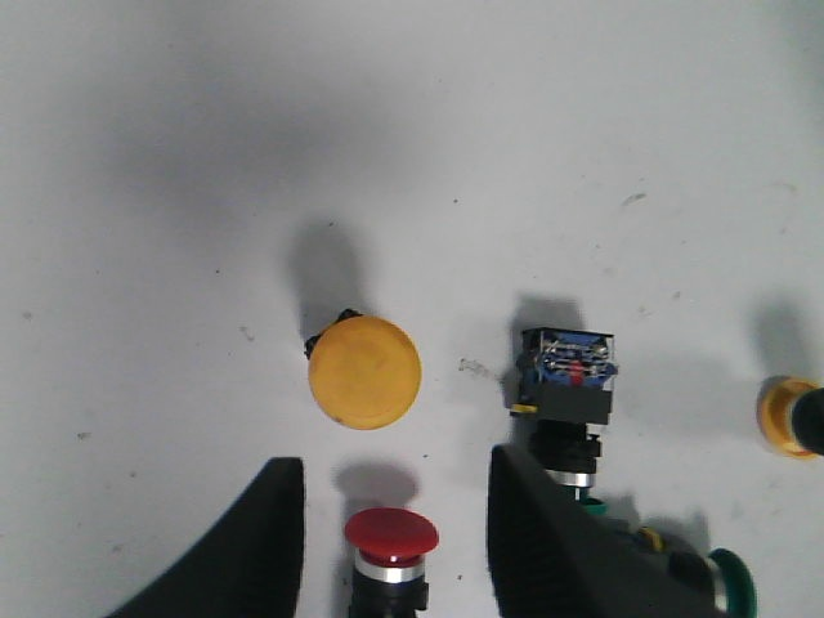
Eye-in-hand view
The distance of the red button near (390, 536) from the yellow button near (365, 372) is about three inches.
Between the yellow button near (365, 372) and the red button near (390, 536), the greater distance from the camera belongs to the red button.
